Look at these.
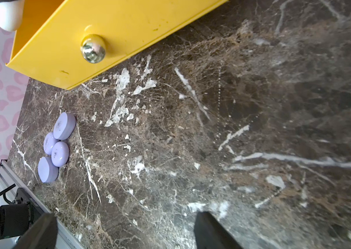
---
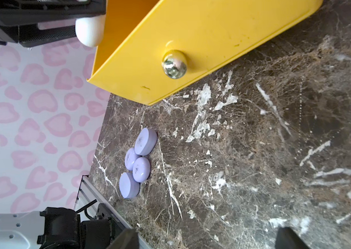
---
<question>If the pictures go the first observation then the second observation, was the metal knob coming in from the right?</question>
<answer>no</answer>
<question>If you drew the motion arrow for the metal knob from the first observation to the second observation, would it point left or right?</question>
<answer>right</answer>
